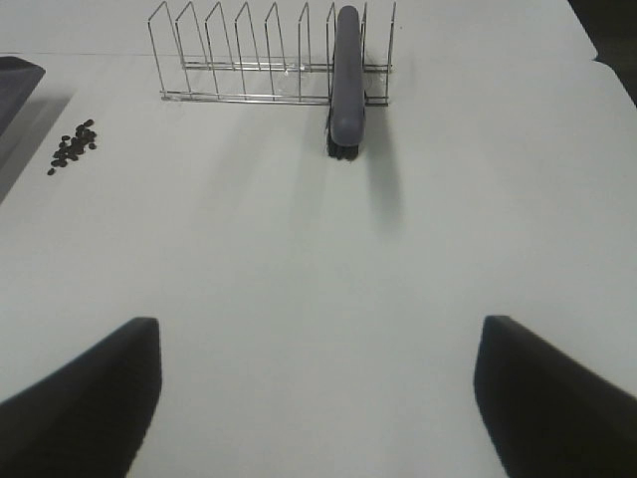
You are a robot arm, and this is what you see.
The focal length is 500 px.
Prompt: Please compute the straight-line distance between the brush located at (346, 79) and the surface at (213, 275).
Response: 23.1 centimetres

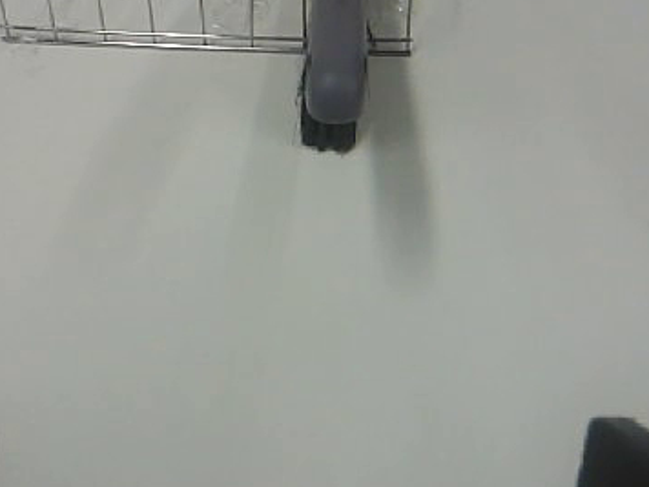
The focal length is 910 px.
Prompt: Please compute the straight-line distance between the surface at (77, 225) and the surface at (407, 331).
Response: 20.0 centimetres

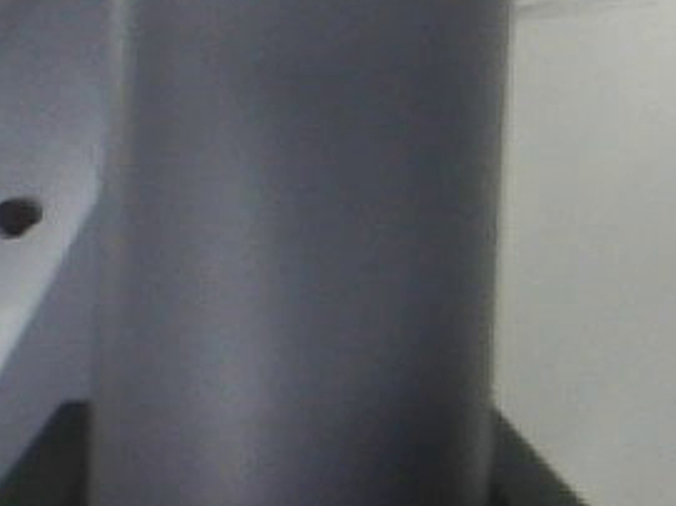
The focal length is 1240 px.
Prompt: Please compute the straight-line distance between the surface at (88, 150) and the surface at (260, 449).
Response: 18.3 centimetres

